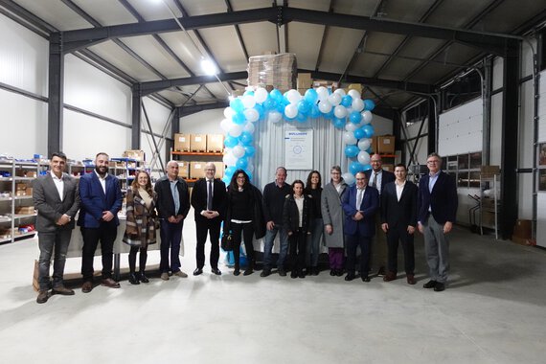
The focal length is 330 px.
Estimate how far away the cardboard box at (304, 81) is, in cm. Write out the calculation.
Opposite edges: (303, 72), (303, 93)
Physical span ~ 30.8 cm
Apparent span = 93 - 72 = 21 px
Distance = focal length * physical span / apparent span = 330 * 30.8 / 21 = 484.0 cm
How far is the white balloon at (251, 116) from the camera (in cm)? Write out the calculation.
Opposite edges: (243, 114), (259, 114)
Physical span ~ 22.1 cm
Apparent span = 259 - 243 = 16 px
Distance = focal length * physical span / apparent span = 330 * 22.1 / 16 = 455.8 cm
